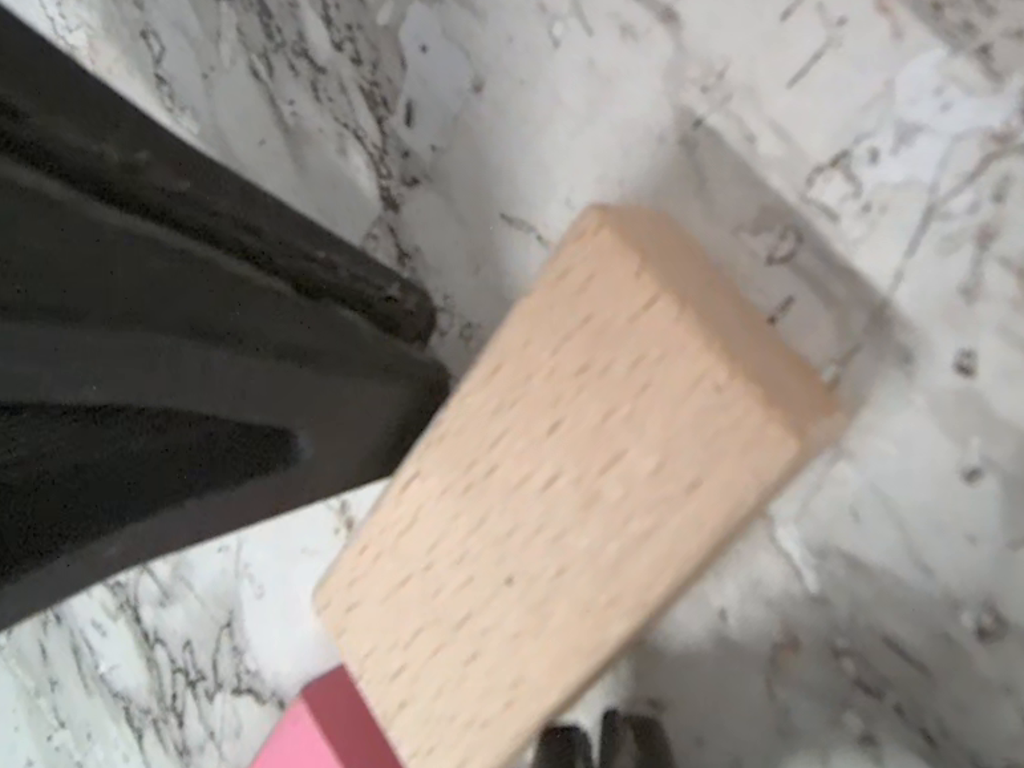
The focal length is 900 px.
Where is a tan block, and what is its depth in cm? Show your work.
Position in the image: (635, 413)
Edge pixels: (444, 409), (655, 615)
Apparent size = √((655 - 444)² + (615 - 409)²) = 295 px
True size ≈ 2.7 cm
Depth = focal length × true size / apparent size = 900 × 2.7 / 295 = 8.2 cm
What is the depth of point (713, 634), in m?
0.095
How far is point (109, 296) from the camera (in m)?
0.072
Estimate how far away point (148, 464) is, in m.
0.097
